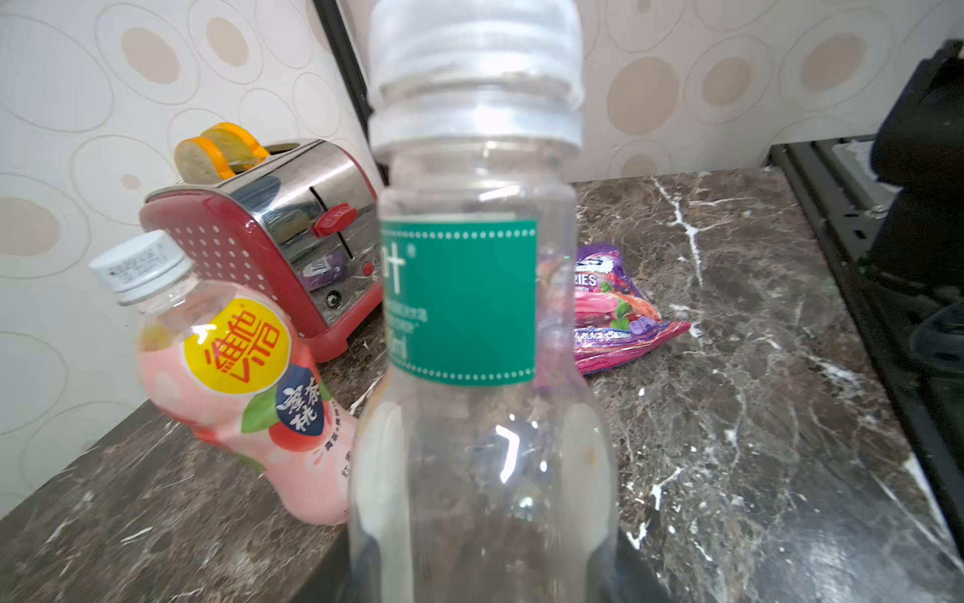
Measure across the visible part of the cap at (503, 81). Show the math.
Physical size ~ 3.8 cm
Edges: (369, 81), (583, 81)
Apparent size = 583 - 369 = 214 px
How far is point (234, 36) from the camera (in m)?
0.529
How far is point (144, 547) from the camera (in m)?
0.276
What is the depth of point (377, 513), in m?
0.063
